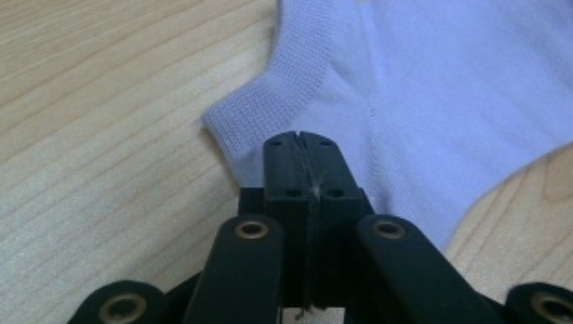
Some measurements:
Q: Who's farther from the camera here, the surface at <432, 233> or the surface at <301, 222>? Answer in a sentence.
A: The surface at <432, 233>, it's more distant.
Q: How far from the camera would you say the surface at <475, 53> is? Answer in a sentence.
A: The depth is 5.9 inches.
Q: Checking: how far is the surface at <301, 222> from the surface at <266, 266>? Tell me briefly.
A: Close to 0.6 inches.
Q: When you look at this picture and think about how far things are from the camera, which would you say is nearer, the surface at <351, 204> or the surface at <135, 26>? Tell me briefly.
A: Closer: the surface at <351, 204>
